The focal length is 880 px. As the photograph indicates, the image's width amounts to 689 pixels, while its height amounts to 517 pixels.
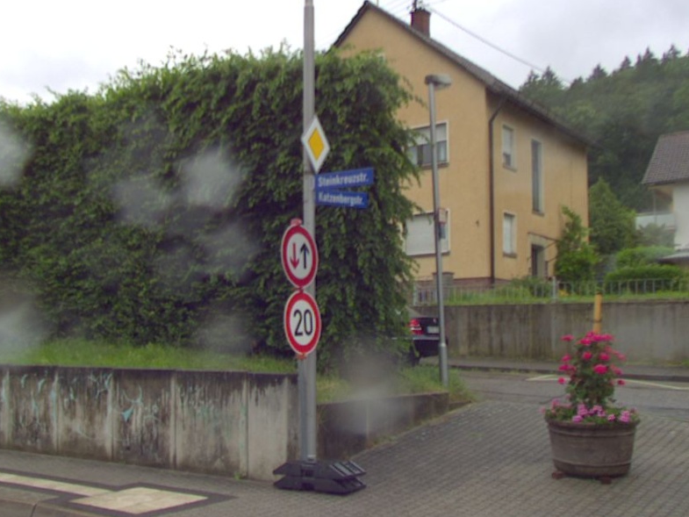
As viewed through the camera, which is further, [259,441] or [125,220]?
[125,220]

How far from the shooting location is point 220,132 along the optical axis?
438 inches

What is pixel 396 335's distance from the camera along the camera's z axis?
419 inches

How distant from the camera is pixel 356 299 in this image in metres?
10.6

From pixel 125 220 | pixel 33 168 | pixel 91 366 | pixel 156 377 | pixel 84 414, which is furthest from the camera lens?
pixel 33 168

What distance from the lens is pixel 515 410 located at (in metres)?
11.2

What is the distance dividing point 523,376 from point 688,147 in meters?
49.3

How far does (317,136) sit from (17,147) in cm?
590

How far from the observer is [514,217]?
2959 cm

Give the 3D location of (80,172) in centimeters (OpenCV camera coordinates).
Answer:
(-405, -130, 1313)

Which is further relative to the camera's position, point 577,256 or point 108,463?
point 577,256

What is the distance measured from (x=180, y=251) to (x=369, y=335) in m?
3.17

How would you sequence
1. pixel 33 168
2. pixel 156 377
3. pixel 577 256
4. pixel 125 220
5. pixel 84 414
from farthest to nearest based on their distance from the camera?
pixel 577 256
pixel 33 168
pixel 125 220
pixel 84 414
pixel 156 377

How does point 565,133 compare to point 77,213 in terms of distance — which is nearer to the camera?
point 77,213

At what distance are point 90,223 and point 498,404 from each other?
6.50 metres

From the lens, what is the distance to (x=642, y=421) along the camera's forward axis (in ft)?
26.4

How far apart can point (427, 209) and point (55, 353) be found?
5.39 m

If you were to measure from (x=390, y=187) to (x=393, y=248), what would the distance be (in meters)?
0.94

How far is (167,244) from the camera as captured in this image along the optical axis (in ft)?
42.1

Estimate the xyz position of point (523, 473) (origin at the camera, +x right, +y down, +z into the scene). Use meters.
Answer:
(1.64, 1.94, 8.31)

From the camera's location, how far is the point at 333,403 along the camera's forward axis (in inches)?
347

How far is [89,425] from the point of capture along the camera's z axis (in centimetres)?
991

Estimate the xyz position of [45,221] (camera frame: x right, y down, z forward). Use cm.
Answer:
(-489, -61, 1390)
